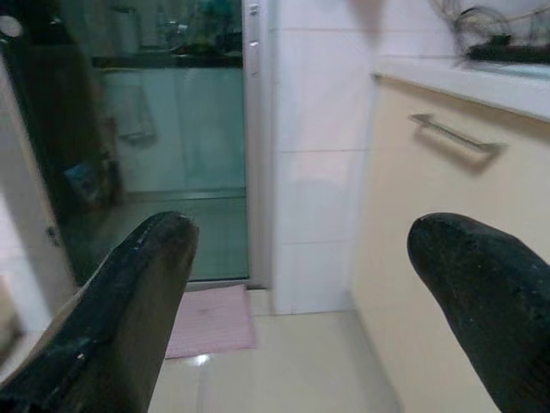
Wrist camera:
Query: Tell me the distance from the viewpoint to the mat located at (210,319). Report lengths in millimeters.
Result: ~1083 mm
Query: What distance separates pixel (150,45) from the camera? Report lengths in millimeters.
Result: ~938 mm
Query: Give the depth of pixel (313,89) relative to the camera. Report lengths in millimeters.
Result: ~860 mm
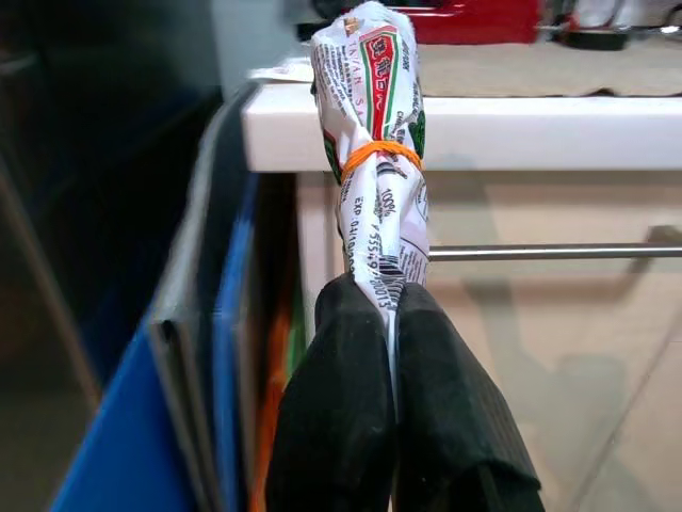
Query: Tell me the distance from the viewpoint to the banded packet located at (378,150). Report lengths in millimeters.
Result: ~120 mm
Query: What distance separates pixel (487,405) from the camera? Report lengths in millimeters.
Result: ~62 mm
Query: Give the depth of pixel (419,117) relative to the camera. Report lengths in millimeters.
Result: ~135 mm
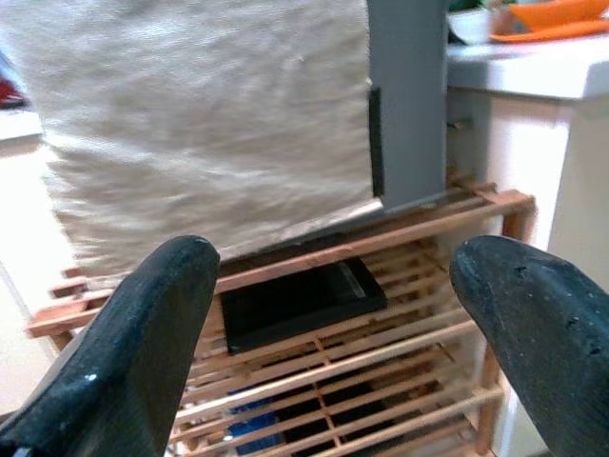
Query: Tell me the distance from the viewpoint to the dark grey upright panel located at (408,95). Report lengths in millimeters.
Result: ~420 mm
Query: What distance separates the slatted wooden rack located at (381,333) from the camera? Report lengths in millimeters.
Result: ~611 mm
Query: Give the depth of pixel (241,131) relative to the camera. Report lengths in millimeters.
Result: ~370 mm
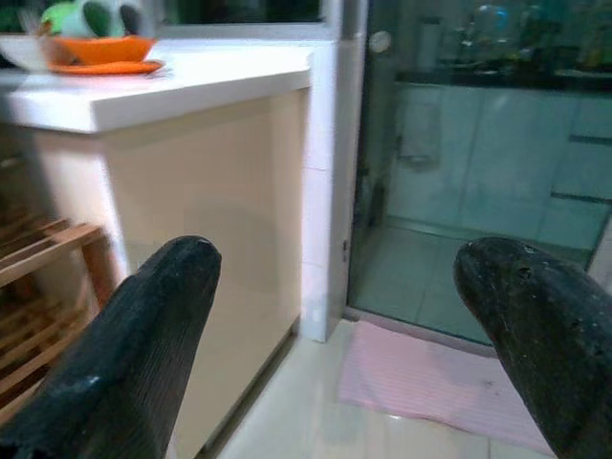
Query: Tell me the distance from the viewpoint to pixel (319,331). Report lengths in millimeters.
Result: ~1136 mm
Query: What distance separates pixel (3,243) from the camera? Report lengths in millimeters.
Result: ~469 mm
Query: Give the depth of pixel (133,254) relative to the camera. Report lengths in millimeters.
Result: ~515 mm
